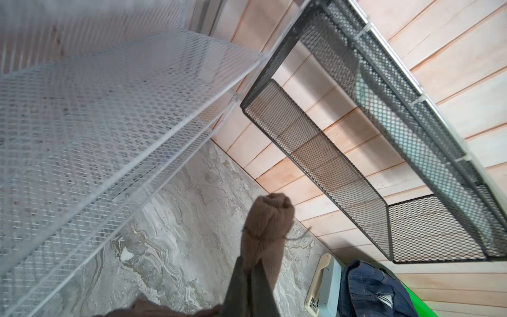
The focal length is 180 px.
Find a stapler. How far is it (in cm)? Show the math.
Location: (321, 303)
Edge pixels: (311, 284), (339, 287)
Size in the image = √((339 − 311)² + (287 − 284)²) = 28 px
Actual size ≈ 7.0 cm
Depth = focal length × actual size / size in the image = 180 × 7.0 / 28 = 45.0 cm
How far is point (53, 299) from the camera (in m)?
0.26
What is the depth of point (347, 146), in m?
0.36
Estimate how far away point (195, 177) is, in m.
0.44
